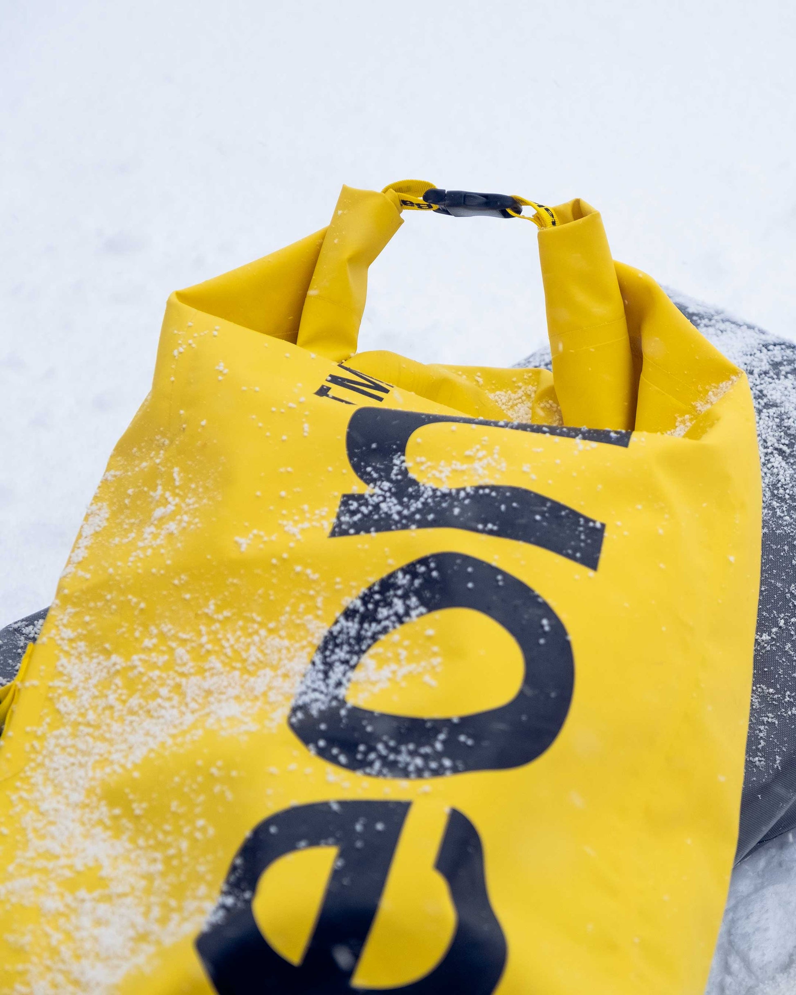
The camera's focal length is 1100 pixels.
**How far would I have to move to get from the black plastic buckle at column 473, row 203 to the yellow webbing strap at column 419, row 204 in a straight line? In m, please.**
0.036 m.

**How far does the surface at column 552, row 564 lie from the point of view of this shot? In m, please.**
0.552 m.

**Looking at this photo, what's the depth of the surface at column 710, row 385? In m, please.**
0.638 m.

